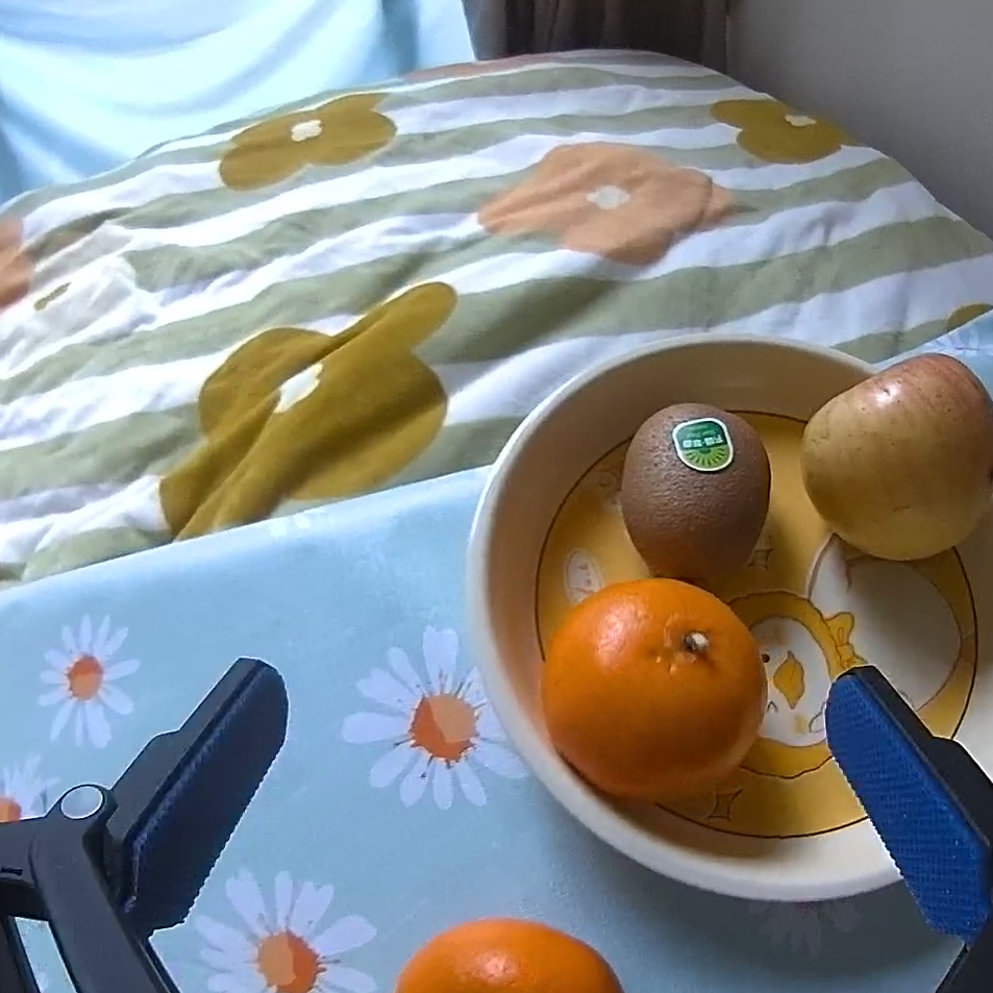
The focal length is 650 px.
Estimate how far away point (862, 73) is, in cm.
86.0
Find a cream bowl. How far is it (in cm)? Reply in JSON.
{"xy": [502, 493], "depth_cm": 19.6}
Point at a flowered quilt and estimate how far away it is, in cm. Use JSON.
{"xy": [356, 264], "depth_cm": 61.3}
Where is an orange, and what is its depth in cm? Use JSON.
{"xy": [653, 691], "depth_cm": 13.9}
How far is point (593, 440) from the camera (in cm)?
23.1
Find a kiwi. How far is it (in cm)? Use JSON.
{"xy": [695, 493], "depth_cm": 19.0}
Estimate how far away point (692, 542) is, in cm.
18.9
